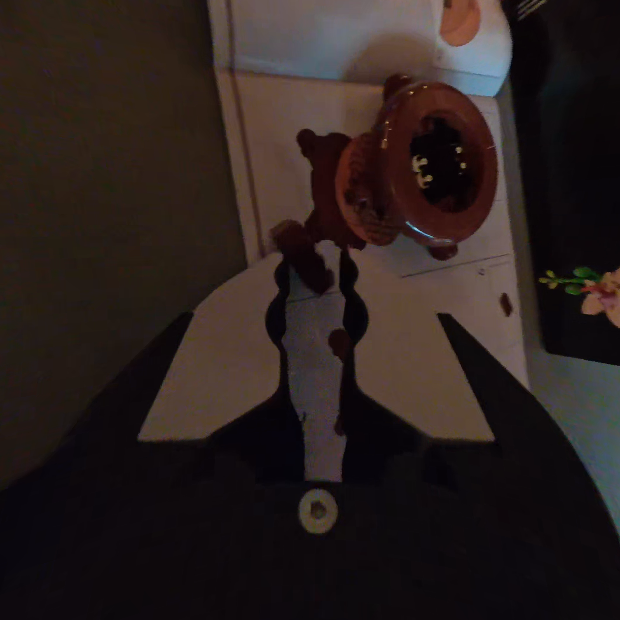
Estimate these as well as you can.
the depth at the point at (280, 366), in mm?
79mm.
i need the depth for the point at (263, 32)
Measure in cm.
13.1cm.
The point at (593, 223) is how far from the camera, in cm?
18.4cm.
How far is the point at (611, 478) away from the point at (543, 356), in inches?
5.6in.
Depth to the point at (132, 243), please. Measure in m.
0.124m.
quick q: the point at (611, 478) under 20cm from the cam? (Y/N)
N.
